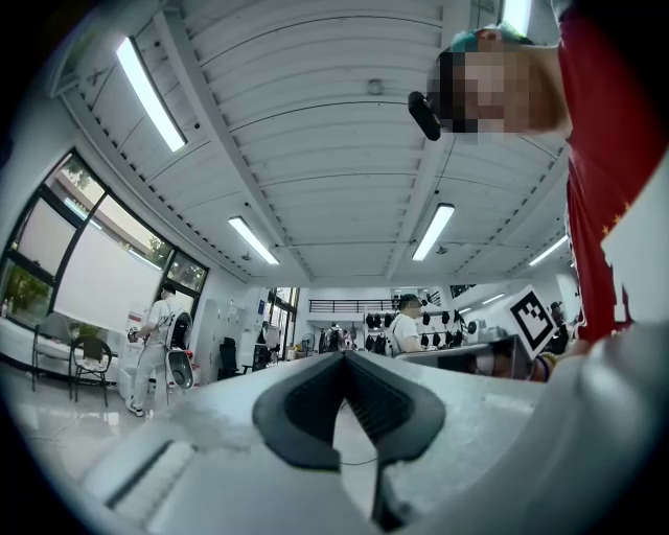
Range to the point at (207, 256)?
~9.5 ft
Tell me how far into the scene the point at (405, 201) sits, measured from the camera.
~5.9 ft
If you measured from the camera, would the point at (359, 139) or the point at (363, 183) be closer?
the point at (359, 139)
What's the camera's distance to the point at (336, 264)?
~11.0 ft
